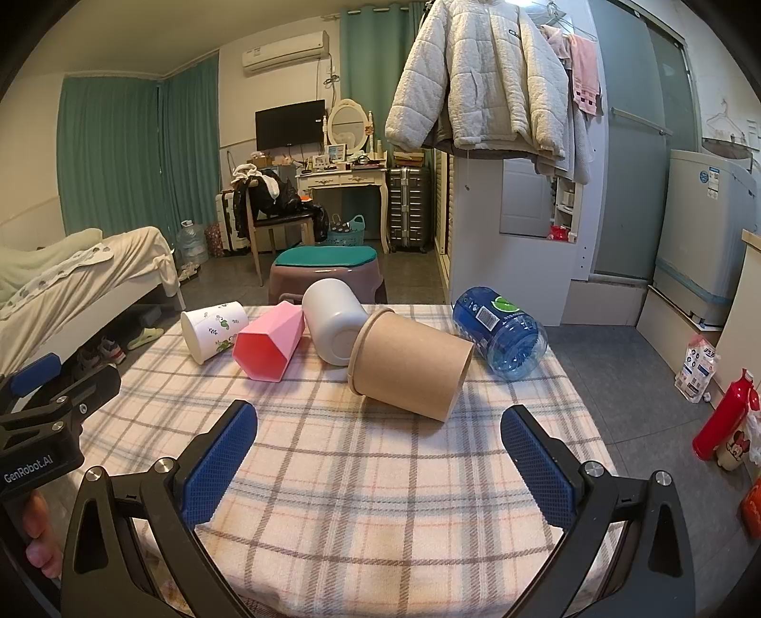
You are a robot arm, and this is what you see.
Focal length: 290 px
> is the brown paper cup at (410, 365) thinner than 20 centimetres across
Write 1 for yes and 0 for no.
1
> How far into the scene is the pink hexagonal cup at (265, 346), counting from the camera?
28.5 centimetres
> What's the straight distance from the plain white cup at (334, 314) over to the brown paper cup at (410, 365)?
11.3 centimetres
